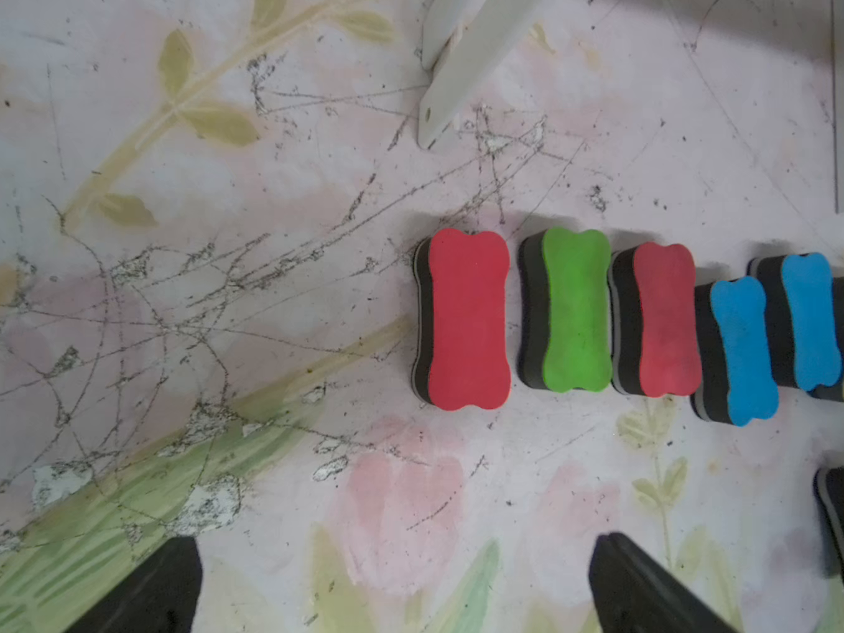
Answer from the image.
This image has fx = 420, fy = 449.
Edge to edge, how wide is the red eraser at [463, 263]?
A) 0.02 m
B) 0.04 m
Answer: B
What depth would a depth sensor at the camera report for the red eraser at [463, 263]?
A) 0.27 m
B) 0.63 m
C) 0.41 m
D) 0.18 m
Answer: D
